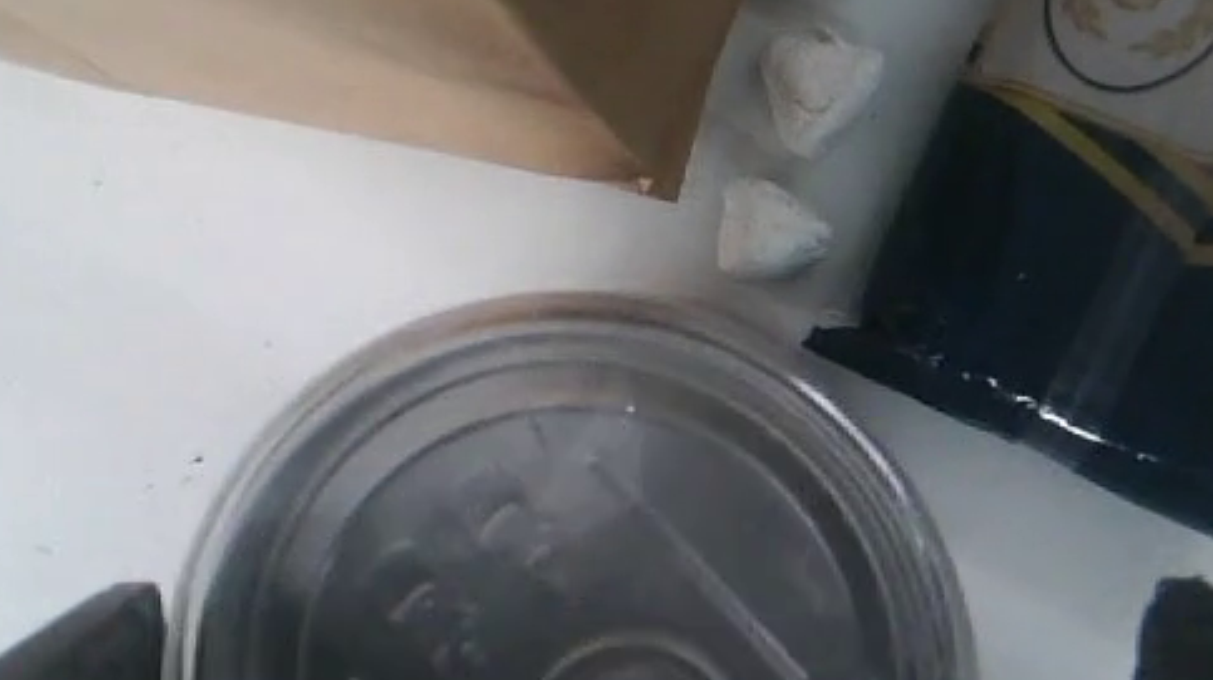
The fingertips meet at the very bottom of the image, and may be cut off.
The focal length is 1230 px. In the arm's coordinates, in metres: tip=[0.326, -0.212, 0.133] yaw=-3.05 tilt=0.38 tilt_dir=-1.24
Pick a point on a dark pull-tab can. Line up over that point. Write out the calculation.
Dark pull-tab can: pixel (568, 673)
Where the gripper would land: (659, 670)
Error right in the picture ≈ -0.008 m
Error up in the picture ≈ 0.000 m
Picture right, in the arm's axes = (cos(yaw), sin(yaw)) = (cos(-3.05), sin(-3.05)) = (-0.996, -0.091)
Picture up, in the arm's axes = (-sin(yaw), cos(yaw)) = (0.091, -0.996)
Move = error right · picture right + error up · picture up = -0.008 · (-0.996, -0.091) + 0.000 · (0.091, -0.996) = (0.008, 0.001) m
New position = tip + move = (0.326, -0.212) + (0.008, 0.001) = (0.334, -0.211) m
Length of the move = √(0.008² + 0.001²) = 0.008 m
Lined up before moving (within 0.02 m)? 0.008 < 0.02, so yes
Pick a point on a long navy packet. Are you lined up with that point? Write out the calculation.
Long navy packet: pixel (1123, 297)
Where the gripper would land: (659, 670)
Error right in the picture ≈ 0.069 m
Error up in the picture ≈ 0.040 m
Picture right, in the arm's axes = (cos(yaw), sin(yaw)) = (cos(-3.05), sin(-3.05)) = (-0.996, -0.091)
Picture up, in the arm's axes = (-sin(yaw), cos(yaw)) = (0.091, -0.996)
Move = error right · picture right + error up · picture up = 0.069 · (-0.996, -0.091) + 0.040 · (0.091, -0.996) = (-0.065, -0.046) m
New position = tip + move = (0.326, -0.212) + (-0.065, -0.046) = (0.261, -0.258) m
Length of the move = √((-0.065)² + (-0.046)²) = 0.080 m
Lined up (within 0.02 m)? 0.080 ≥ 0.02, so no
